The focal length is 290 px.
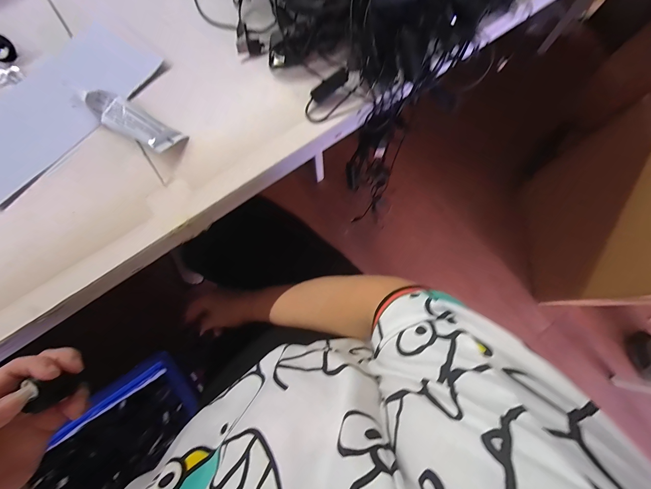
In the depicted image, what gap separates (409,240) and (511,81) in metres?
0.86

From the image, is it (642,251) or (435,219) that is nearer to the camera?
(642,251)

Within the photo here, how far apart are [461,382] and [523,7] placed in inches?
17.38

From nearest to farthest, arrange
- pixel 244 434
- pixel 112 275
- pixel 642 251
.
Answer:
pixel 244 434, pixel 112 275, pixel 642 251

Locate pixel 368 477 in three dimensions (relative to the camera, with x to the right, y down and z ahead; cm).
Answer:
(2.1, 11.2, 14.2)

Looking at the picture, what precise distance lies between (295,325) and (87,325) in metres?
0.36

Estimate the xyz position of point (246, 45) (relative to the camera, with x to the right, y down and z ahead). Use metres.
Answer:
(-0.091, -0.228, 0.338)

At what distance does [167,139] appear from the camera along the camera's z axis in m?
0.31

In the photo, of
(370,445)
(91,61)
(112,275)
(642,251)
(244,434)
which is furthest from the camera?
(642,251)

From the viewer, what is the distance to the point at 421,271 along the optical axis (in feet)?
3.69

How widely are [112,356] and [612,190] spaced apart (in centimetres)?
125.5

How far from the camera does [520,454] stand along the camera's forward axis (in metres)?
0.12

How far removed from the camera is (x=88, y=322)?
46.9 cm

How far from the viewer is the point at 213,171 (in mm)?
302

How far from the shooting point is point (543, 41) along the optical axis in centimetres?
118.0

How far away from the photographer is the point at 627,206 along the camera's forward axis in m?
0.70

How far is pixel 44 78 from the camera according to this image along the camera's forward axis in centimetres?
37.0

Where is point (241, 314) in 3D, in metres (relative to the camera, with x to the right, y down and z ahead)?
(-0.121, 0.101, 0.425)

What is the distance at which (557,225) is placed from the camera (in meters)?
0.94

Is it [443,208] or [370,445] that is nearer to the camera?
[370,445]

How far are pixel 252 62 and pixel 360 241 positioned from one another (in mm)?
798

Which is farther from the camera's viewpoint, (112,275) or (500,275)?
(500,275)

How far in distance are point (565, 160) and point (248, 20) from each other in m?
1.01
